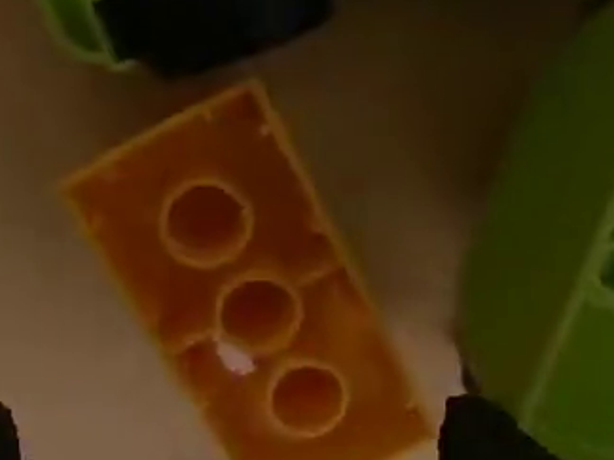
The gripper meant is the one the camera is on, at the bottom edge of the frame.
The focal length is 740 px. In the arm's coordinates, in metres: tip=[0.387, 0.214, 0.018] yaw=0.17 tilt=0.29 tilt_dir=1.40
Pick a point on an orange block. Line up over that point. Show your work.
Orange block: pixel (260, 366)
Spot straight below the gripper: (222, 372)
Offset right in the image ≈ 0.005 m
Offset up in the image ≈ 0.000 m
Image right, in the arm's axes = (cos(yaw), sin(yaw)) = (cos(0.17), sin(0.17)) = (0.986, 0.169)
Image up, in the arm's axes = (-sin(yaw), cos(yaw)) = (-0.169, 0.986)
Move = offset right × image right + offset up × image up = 0.005 × (0.986, 0.169) + 0.000 × (-0.169, 0.986) = (0.005, 0.001) m
Goal = tip + move = (0.387, 0.214) + (0.005, 0.001) = (0.392, 0.215) m
Distance to move = √(0.005² + 0.001²) = 0.005 m
Already lined up (within 0.02 m)? 0.005 < 0.02, so yes
